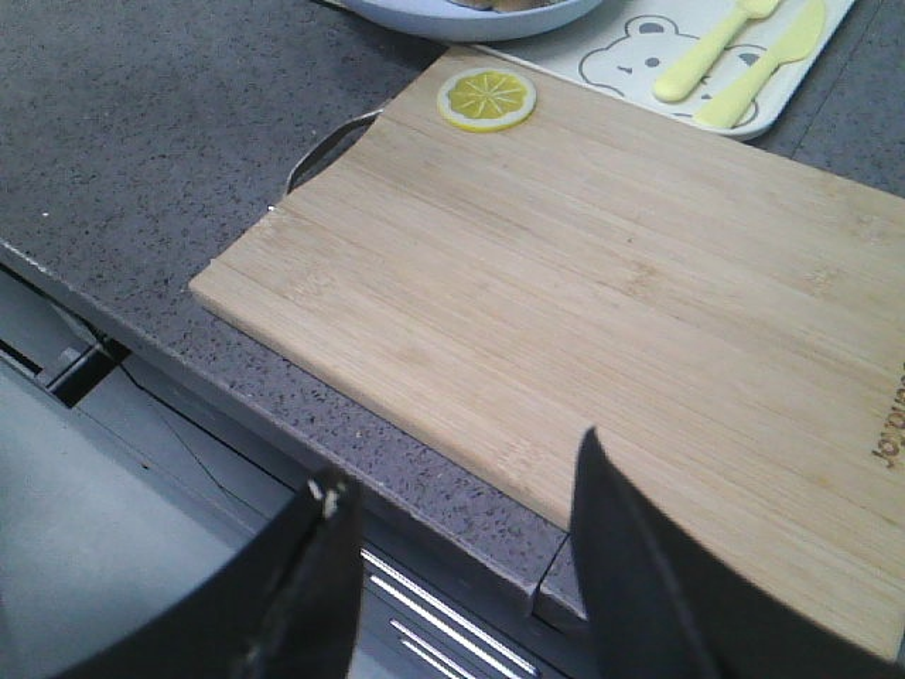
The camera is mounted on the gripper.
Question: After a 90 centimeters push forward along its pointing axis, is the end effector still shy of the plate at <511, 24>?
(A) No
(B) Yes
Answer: (A)

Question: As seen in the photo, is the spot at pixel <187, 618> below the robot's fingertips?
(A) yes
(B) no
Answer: (A)

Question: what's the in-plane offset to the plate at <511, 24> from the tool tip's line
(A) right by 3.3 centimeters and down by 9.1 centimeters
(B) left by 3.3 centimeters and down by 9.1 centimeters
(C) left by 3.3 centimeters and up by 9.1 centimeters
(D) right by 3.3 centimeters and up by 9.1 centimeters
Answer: (D)

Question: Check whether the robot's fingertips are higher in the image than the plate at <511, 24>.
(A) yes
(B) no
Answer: (B)

